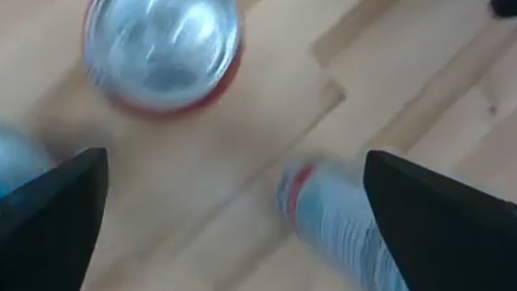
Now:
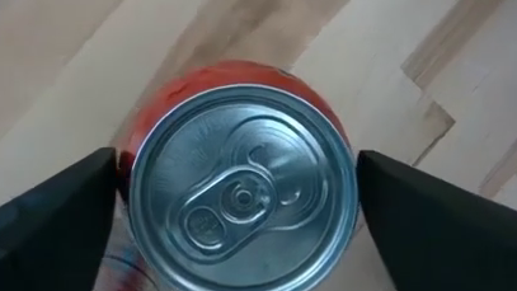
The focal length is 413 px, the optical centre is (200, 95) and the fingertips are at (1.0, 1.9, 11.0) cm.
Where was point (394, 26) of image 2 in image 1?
[306, 15]
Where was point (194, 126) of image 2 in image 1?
out of view
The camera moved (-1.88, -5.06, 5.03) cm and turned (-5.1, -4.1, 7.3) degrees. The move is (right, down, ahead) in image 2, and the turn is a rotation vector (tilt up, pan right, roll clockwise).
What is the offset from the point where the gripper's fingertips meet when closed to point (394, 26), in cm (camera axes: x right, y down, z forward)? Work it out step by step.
Same point in image 1: (306, 15)
Lens distortion: small
With the camera's turn undone = (306, 15) rotated by (5.1, 4.1, -7.3) degrees = (327, -41)
Parallax in x = 327 - 394 = -67 px
Pixels from centre = 327 - 200 = 127 px
Depth = (focal length * move right - pixels from centre * move ahead) / parallax = (413 * (-1.88) - 127 * 5.03) / (-67) = (-776.44 - 638.81) / (-67) = -1415.25 / (-67) = 21.1 cm
Right of the camera = (x - centre x) * depth / focal length = (394 - 200) * 21.1 / 413 = 9.9 cm
Down from the camera = (y - centre y) * depth / focal length = (26 - 95) * 21.1 / 413 = -3.5 cm
From the fingertips = (right, down, depth) - fingertips = (9.9, -3.5, 21.1) - (1.0, 1.9, 11.0) = (8.9, -5.4, 10.1) cm
Is that point where the fingertips would close? no
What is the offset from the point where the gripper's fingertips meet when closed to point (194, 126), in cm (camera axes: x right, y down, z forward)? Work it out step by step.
Same point in image 1: out of view, so can't triangulate
Depth ≈ 9.4 cm
Right of the camera = (x - centre x) * depth / focal length = (194 - 200) * 9.4 / 413 = -0.1 cm
Down from the camera = (y - centre y) * depth / focal length = (126 - 95) * 9.4 / 413 = 0.7 cm
From the fingertips = (right, down, depth) - fingertips = (-0.1, 0.7, 9.4) - (1.0, 1.9, 11.0) = (-1.1, -1.2, -1.6) cm
Is that point where the fingertips would close? maybe
